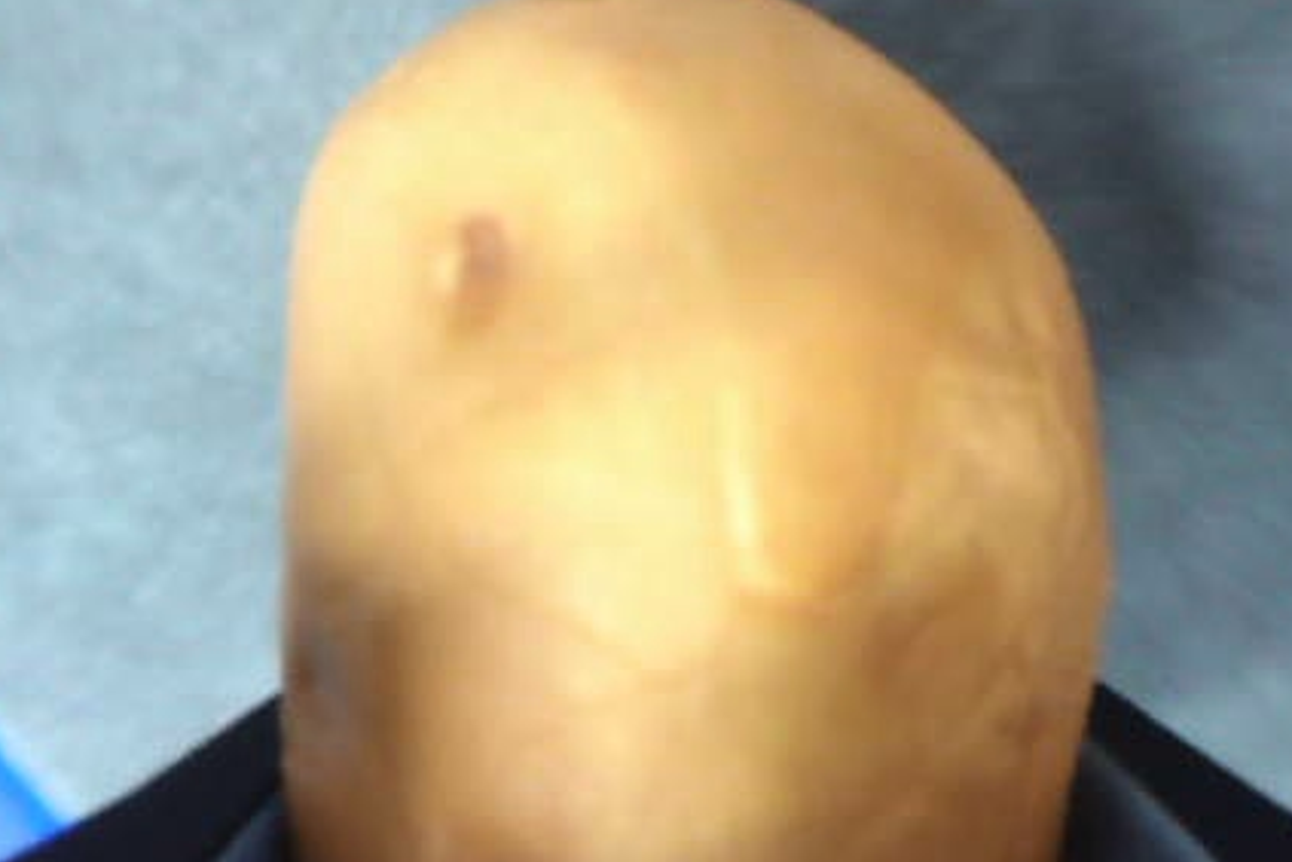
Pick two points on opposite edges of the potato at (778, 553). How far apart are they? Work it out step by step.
Real size: about 5.3 cm
Endpoints: (285, 553), (1107, 553)
Apparent size = 1107 - 285 = 822 px
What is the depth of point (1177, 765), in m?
0.103
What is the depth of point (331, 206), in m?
0.089
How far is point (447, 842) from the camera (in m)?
0.075
